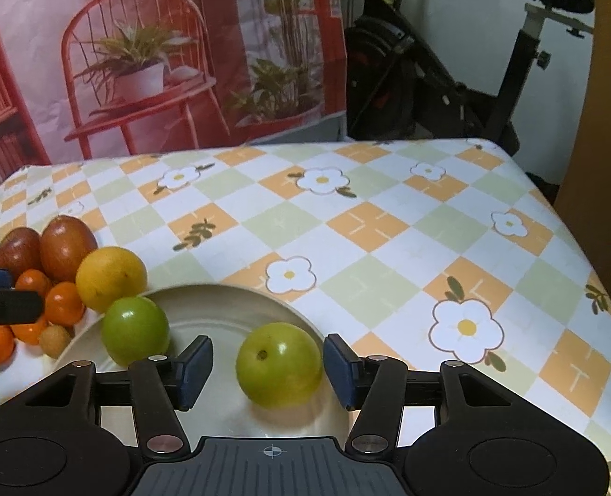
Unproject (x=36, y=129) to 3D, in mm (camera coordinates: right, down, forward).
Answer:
(-686, -321, 666)

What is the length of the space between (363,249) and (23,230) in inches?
13.06

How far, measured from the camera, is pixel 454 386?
0.255ft

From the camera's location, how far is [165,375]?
0.093m

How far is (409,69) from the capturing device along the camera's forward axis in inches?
42.22

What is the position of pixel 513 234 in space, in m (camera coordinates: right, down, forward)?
(0.200, -0.014, 0.291)

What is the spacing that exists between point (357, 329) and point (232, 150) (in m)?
0.325

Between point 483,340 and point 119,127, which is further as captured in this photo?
point 119,127

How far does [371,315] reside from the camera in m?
0.240

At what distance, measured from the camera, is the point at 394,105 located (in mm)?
1200

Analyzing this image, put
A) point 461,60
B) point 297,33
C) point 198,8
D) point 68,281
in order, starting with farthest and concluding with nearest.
point 461,60 > point 297,33 > point 198,8 > point 68,281

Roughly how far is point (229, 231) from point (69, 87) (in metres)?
0.753

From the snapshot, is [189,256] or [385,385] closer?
[385,385]

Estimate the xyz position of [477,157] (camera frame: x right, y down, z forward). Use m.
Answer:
(0.229, -0.120, 0.410)

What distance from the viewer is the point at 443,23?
109.1 centimetres

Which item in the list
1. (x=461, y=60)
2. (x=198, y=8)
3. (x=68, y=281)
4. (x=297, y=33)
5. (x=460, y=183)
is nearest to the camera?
(x=68, y=281)

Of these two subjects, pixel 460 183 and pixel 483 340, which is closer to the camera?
pixel 483 340

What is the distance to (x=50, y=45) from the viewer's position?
0.579 metres

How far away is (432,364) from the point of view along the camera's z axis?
0.206m

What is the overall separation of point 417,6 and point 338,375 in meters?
1.538

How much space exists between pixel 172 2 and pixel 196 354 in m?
0.980

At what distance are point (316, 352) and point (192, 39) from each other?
96.2 centimetres

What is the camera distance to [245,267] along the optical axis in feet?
0.937
